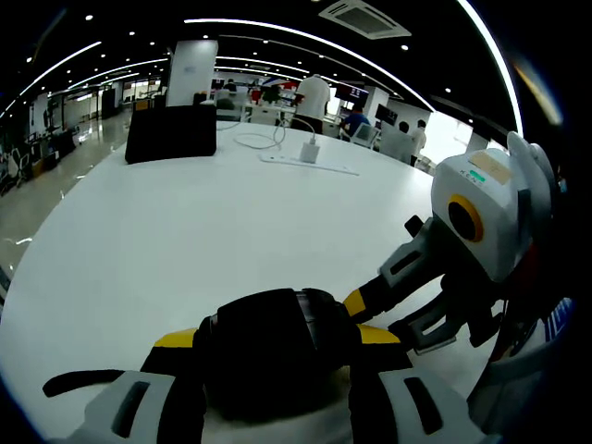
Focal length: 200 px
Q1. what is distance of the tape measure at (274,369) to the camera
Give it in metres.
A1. 0.064 metres.

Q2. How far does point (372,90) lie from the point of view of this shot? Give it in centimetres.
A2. 480.2 centimetres.

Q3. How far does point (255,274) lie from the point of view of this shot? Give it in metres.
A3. 0.195 metres.

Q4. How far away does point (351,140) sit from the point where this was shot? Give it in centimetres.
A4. 284.4 centimetres.

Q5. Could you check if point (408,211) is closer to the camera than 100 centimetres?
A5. Yes.

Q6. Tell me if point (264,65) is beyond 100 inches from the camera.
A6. Yes.

